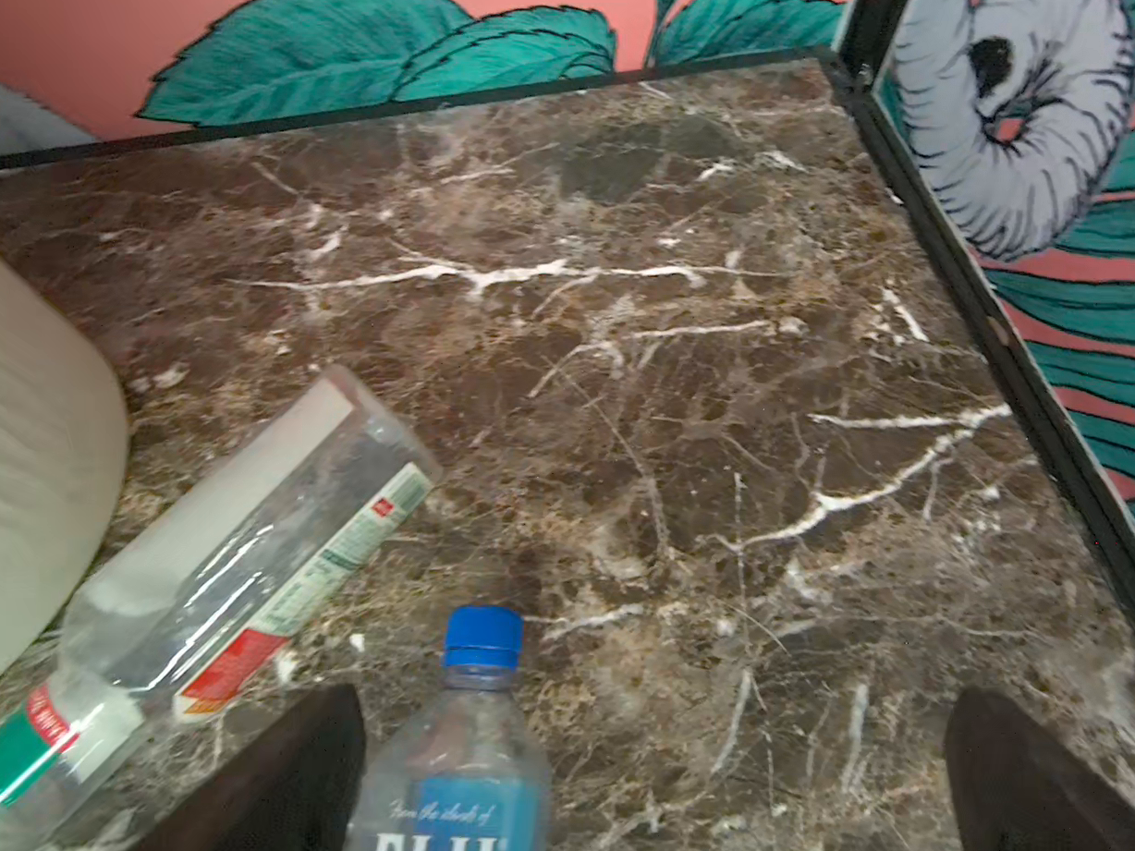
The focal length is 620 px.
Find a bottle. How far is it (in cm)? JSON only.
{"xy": [204, 596], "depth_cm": 23.3}
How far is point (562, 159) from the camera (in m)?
0.422
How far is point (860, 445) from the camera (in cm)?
33.8
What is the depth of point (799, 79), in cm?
47.2
